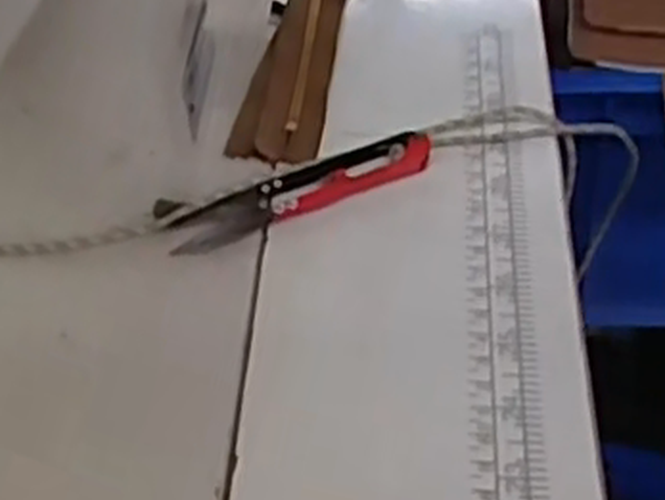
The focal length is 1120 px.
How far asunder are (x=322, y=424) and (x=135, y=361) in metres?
0.07

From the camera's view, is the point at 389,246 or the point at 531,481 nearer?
the point at 531,481

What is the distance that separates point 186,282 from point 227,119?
8.9cm

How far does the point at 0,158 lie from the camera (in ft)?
1.25

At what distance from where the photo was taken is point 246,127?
17.44 inches

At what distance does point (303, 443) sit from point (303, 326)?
0.139 ft

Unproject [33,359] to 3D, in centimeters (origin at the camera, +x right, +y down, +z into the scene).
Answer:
(-10.3, 3.8, 38.7)

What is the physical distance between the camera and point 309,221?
16.28 inches

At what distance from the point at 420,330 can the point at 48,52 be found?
0.15m

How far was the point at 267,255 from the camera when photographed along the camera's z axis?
1.311 ft

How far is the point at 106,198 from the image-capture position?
400 millimetres

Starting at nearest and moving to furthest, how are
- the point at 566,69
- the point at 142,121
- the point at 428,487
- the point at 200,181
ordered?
the point at 428,487 < the point at 142,121 < the point at 200,181 < the point at 566,69

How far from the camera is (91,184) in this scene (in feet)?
1.30

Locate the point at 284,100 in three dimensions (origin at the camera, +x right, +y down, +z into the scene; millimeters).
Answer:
(-20, -61, 457)

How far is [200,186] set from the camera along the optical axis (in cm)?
42.1

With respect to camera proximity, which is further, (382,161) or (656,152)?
(656,152)

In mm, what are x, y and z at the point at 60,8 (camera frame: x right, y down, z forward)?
(-83, -73, 334)

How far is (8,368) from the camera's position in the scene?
1.255 feet

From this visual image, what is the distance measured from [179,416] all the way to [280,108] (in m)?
0.14

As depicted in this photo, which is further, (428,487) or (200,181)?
(200,181)

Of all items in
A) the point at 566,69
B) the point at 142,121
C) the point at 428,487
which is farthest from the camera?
the point at 566,69

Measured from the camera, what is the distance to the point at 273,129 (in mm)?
445

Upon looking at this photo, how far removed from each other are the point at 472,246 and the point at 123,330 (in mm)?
128
